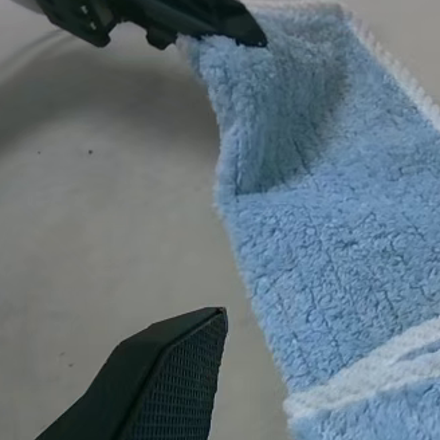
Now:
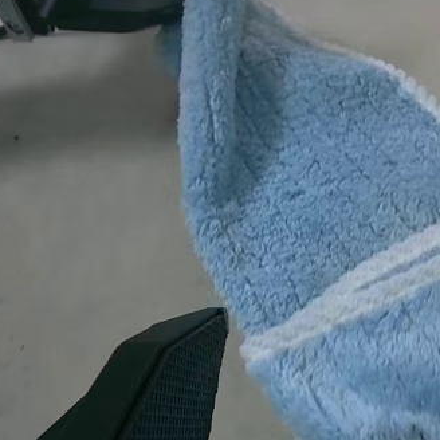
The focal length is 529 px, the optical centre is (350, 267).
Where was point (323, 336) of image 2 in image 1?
[367, 402]
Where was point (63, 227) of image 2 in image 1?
[117, 243]
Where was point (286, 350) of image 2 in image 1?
[328, 412]
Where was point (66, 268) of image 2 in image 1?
[116, 287]
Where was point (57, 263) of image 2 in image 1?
[107, 280]
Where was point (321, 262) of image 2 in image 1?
[368, 322]
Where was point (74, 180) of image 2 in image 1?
[132, 197]
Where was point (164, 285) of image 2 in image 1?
hidden
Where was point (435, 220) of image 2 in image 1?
out of view
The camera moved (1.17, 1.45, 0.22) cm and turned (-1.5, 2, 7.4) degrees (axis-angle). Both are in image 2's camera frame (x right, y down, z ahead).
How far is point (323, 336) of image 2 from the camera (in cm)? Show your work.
Match in image 1: (367, 402)
Lens distortion: small
Without the rotation = (367, 402) rotated by (1.5, -2, -7.4) degrees = (365, 385)
Shift in y = 385 - 336 = 49 px
Pixels from centre = 385 - 267 = 118 px
Depth = (focal length · move down - pixels from centre · move ahead) / shift = (529 · 1.45 - 118 · 0.22) / 49 = (767.05 - 25.96) / 49 = 741.09 / 49 = 15.1 cm
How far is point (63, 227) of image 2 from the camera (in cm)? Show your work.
Match in image 1: (117, 243)
Lens distortion: small
Without the rotation = (117, 243) rotated by (1.5, -2, -7.4) degrees = (92, 261)
Shift in y = 261 - 227 = 34 px
Pixels from centre = 261 - 267 = -6 px
Depth = (focal length · move down - pixels from centre · move ahead) / shift = (529 · 1.45 - (-6) · 0.22) / 34 = (767.05 - (-1.32)) / 34 = 768.37 / 34 = 22.6 cm
